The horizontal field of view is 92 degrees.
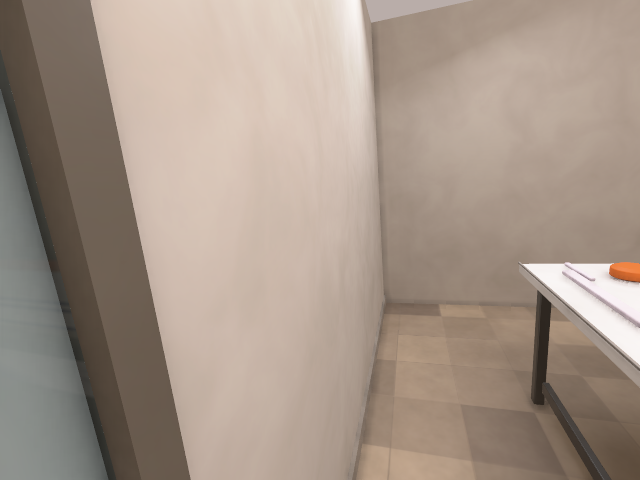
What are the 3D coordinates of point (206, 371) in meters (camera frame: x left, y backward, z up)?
(0.154, -0.420, -0.178)

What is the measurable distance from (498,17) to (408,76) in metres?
0.717

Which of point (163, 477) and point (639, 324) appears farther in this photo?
point (639, 324)

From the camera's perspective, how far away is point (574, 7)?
218.0cm

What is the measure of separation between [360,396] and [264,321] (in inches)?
48.72

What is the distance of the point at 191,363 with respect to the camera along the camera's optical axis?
1.288ft

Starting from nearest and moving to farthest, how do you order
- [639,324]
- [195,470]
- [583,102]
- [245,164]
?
[195,470]
[245,164]
[639,324]
[583,102]

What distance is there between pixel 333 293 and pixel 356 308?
0.485m

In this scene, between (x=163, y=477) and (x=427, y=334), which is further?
(x=427, y=334)

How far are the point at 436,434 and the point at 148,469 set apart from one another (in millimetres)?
1601

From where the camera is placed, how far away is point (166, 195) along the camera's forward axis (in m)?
0.359

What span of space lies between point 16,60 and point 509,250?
9.965 feet

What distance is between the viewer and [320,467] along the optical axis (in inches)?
35.61

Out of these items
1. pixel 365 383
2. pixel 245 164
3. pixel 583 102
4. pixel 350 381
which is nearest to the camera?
pixel 245 164

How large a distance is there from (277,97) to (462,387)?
1.865 meters

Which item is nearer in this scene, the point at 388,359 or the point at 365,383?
the point at 365,383

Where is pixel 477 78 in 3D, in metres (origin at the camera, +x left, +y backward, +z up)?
(-1.231, -2.427, 1.262)

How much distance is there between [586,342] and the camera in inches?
83.61

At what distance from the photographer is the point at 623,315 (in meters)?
1.001

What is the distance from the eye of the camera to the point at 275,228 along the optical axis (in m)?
0.646

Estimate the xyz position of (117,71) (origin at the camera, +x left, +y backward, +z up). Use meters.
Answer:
(0.197, -0.302, 0.164)

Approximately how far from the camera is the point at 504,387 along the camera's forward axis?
177.3 centimetres

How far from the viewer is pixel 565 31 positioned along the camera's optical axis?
222.1cm
